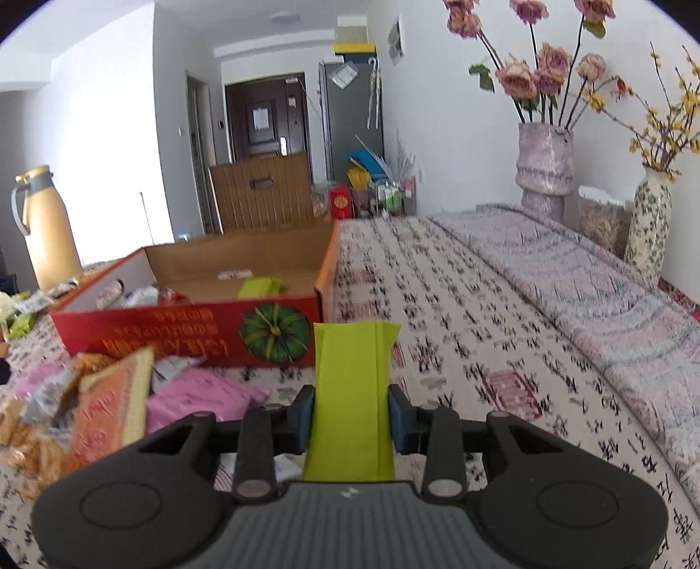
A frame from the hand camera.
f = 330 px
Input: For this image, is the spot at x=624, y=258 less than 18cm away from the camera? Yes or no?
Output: No
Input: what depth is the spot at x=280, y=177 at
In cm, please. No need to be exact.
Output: About 115cm
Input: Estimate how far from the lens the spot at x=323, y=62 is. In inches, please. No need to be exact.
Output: About 90in
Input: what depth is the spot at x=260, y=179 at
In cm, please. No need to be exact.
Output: About 113cm
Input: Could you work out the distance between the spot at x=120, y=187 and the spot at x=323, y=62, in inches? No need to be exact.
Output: About 84in
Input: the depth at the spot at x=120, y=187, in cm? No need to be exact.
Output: About 218cm
